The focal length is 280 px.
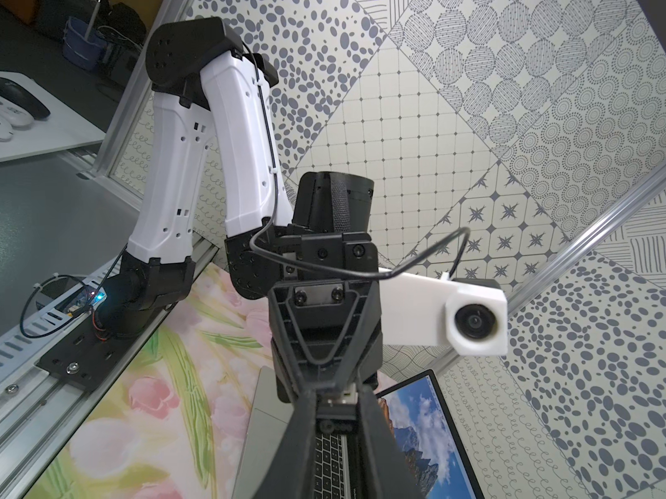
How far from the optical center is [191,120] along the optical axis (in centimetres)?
33.3

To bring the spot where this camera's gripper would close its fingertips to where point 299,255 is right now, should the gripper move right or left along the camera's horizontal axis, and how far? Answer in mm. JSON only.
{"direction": "left", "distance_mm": 23}

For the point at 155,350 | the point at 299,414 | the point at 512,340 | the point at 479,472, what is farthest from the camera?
the point at 512,340

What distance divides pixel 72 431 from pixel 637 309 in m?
0.95

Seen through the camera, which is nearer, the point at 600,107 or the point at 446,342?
the point at 446,342

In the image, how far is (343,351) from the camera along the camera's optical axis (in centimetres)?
12.0

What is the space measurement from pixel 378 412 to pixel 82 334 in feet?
1.55

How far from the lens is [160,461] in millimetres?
356

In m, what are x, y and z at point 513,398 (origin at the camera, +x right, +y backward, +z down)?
(0.431, -0.673, 0.330)

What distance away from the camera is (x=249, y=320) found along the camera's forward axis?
2.063 ft

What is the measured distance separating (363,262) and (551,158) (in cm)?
70.4

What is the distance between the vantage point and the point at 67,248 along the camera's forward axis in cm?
46.5

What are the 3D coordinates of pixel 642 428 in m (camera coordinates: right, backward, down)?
(0.529, -0.481, 0.285)

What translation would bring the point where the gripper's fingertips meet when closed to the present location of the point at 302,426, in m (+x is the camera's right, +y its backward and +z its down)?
(-0.009, 0.021, -0.005)

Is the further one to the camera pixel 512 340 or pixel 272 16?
pixel 512 340

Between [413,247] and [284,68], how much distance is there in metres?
0.49

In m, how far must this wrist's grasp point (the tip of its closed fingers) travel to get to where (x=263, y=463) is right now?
0.43

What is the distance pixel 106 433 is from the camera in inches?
13.47

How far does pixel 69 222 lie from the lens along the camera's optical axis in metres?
0.50

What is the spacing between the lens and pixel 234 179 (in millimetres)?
282

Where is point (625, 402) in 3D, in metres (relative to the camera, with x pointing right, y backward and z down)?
(0.534, -0.515, 0.261)

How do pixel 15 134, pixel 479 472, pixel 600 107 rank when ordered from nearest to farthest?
1. pixel 15 134
2. pixel 600 107
3. pixel 479 472

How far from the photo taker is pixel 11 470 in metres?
0.28

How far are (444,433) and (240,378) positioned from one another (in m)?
0.36

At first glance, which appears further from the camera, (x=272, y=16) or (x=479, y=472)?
(x=479, y=472)

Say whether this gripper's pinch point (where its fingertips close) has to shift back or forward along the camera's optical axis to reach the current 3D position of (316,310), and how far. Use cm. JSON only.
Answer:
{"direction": "forward", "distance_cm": 5.8}

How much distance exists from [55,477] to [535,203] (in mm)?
931
